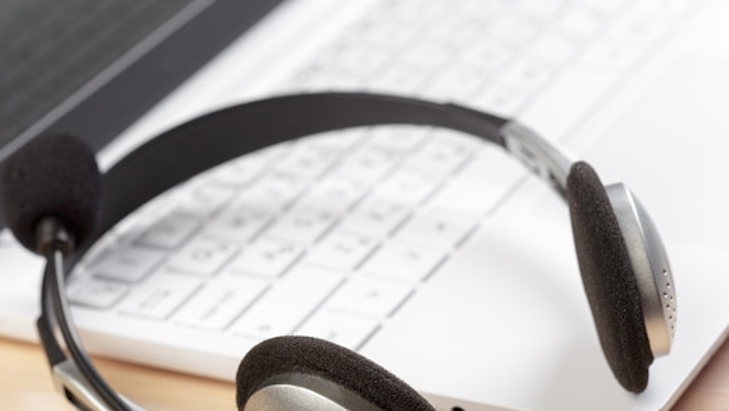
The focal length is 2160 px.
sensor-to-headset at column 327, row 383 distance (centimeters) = 48.8
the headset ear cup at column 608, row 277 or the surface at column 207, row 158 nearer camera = headset ear cup at column 608, row 277
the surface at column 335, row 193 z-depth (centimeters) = 64.6
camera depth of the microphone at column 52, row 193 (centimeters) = 58.3
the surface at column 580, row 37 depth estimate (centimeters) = 72.4
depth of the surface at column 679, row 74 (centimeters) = 68.6
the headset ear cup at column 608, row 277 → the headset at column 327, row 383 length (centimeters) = 7.6
